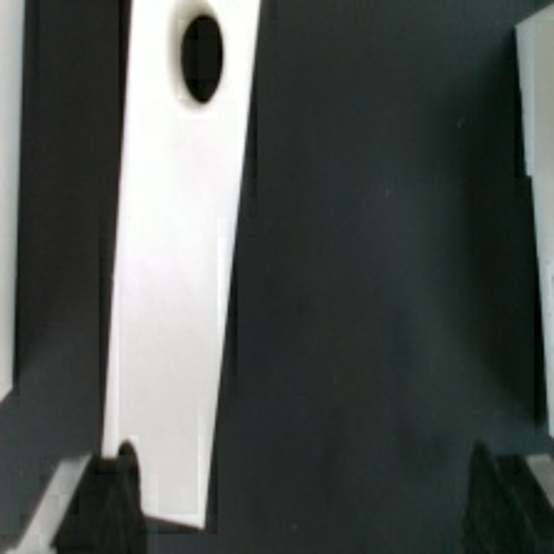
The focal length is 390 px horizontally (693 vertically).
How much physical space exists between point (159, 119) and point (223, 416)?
0.232 feet

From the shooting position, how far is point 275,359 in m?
0.145

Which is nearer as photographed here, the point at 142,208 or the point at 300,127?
the point at 142,208

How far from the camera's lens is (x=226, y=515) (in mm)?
153

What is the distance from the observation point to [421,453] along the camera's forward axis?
0.508 feet

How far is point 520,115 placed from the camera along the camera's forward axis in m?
0.137

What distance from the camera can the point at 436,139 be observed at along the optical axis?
0.136 m

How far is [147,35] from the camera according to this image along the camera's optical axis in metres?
0.096

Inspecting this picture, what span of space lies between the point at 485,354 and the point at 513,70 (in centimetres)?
5.9

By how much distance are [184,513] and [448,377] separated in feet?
0.331

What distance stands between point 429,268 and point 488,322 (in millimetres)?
27

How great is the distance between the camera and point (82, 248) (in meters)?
0.133

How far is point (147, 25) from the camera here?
0.315 feet

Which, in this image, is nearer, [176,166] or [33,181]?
[176,166]

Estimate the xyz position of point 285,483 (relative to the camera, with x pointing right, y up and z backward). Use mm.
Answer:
(2, -46, -153)

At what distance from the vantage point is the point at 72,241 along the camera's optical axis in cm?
13.3

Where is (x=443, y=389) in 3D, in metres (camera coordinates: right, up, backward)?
(0.063, -0.025, -0.151)

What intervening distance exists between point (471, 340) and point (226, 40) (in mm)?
110

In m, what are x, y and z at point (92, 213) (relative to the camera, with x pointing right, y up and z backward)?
(-0.063, 0.011, -0.132)

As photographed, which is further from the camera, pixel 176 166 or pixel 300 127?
pixel 300 127

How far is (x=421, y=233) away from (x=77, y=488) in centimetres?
11.6
